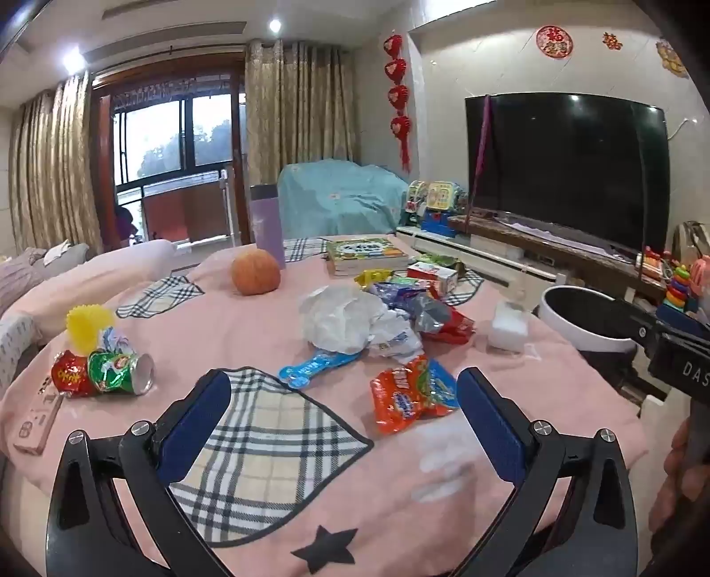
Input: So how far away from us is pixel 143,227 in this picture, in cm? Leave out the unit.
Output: 303.8
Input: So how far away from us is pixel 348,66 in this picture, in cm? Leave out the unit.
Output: 221.1
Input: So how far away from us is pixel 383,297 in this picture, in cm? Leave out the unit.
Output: 36.8
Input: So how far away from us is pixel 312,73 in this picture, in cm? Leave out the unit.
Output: 207.6
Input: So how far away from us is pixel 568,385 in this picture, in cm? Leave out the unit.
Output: 21.6
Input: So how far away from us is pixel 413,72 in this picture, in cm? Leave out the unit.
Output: 156.8
